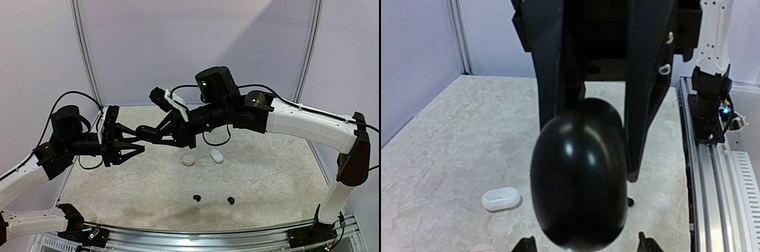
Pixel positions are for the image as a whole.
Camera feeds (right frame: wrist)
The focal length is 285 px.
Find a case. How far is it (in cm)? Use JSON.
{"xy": [577, 174], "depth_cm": 6.0}
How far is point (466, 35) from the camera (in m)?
0.909
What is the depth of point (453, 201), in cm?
46.0
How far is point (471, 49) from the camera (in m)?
0.936
